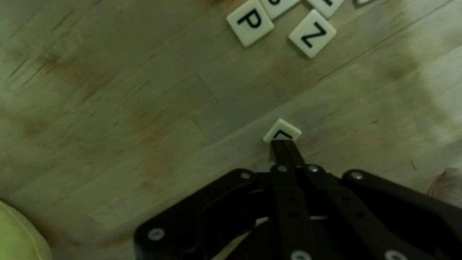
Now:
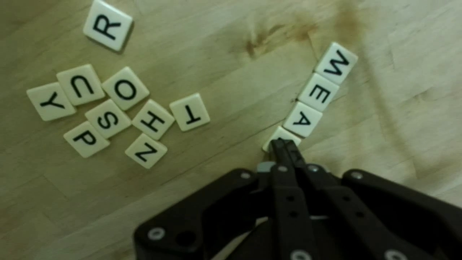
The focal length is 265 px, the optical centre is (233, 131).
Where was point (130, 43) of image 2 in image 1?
out of view
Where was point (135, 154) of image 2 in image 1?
[301, 37]
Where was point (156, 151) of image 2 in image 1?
[325, 32]
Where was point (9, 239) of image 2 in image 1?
[157, 148]
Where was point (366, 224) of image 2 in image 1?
on the gripper
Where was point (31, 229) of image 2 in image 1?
[179, 137]
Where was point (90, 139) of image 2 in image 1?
[255, 21]
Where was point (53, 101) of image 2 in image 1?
out of view
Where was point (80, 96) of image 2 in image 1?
out of view
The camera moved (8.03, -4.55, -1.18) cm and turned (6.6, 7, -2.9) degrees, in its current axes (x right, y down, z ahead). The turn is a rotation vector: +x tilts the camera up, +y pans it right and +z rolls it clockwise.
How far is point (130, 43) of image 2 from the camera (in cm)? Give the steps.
Same point in image 1: out of view, so can't triangulate
Depth ≈ 13.9 cm
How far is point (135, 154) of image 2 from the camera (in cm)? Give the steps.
Same point in image 1: (301, 37)
Lens distortion: small
Without the rotation = (301, 37) rotated by (-6.6, -7, 2.9) degrees = (269, 74)
Shift in x = 269 - 135 = 134 px
Pixels from centre = 269 - 233 = 36 px
Depth = (focal length × move right - pixels from centre × move ahead) / shift = (265 × 8.03 - 36 × (-1.18)) / 134 = (2127.95 - (-42.48)) / 134 = 2170.43 / 134 = 16.2 cm
